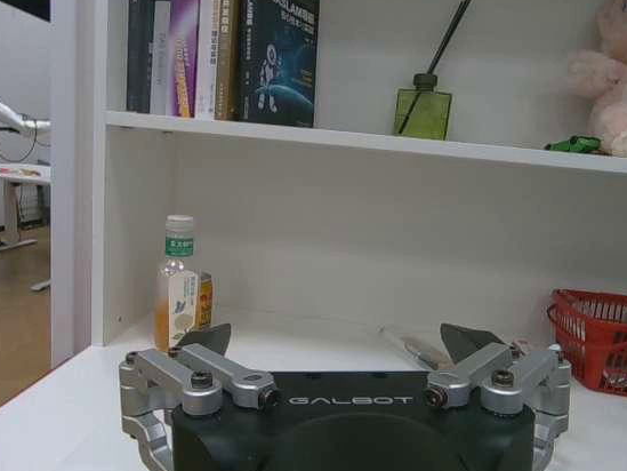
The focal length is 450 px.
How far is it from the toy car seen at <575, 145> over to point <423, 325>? Approx. 39.7 centimetres.
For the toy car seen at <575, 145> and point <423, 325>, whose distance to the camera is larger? Point <423, 325>.
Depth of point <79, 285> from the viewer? Approx. 89.9 centimetres.
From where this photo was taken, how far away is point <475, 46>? Approx. 73.6 centimetres.
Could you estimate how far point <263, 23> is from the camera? Approx. 61.4 centimetres.
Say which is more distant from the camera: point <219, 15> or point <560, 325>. Point <560, 325>.
